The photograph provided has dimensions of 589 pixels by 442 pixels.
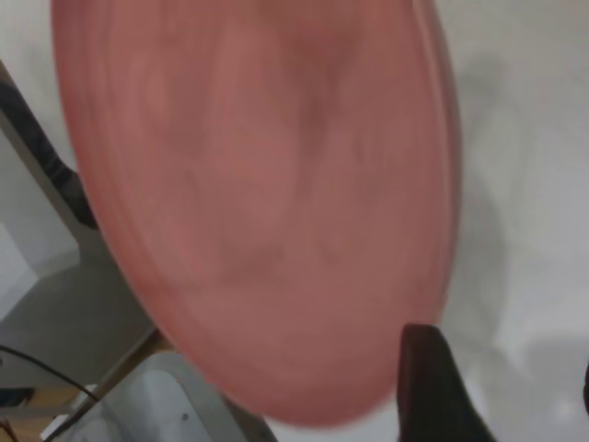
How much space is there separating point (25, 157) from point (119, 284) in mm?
390

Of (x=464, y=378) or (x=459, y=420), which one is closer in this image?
(x=459, y=420)

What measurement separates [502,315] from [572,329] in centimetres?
3.4

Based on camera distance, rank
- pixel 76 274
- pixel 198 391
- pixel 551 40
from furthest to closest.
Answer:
1. pixel 76 274
2. pixel 198 391
3. pixel 551 40

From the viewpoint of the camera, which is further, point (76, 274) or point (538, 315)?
point (76, 274)

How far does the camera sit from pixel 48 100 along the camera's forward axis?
0.47m

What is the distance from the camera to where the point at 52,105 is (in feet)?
1.54

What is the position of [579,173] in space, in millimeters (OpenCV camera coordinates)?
(154, -28, 300)

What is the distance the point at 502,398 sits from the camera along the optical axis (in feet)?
0.95

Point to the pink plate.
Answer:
[258, 203]

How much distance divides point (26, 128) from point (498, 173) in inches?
55.37

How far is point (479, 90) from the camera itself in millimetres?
332

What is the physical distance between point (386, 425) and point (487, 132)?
0.574 feet

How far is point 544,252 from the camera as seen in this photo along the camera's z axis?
298mm

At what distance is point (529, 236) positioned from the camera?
0.992 feet

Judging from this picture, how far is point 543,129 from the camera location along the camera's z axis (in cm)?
31.3

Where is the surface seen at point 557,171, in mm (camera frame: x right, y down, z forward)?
(144, -29, 305)

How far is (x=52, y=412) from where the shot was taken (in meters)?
1.75
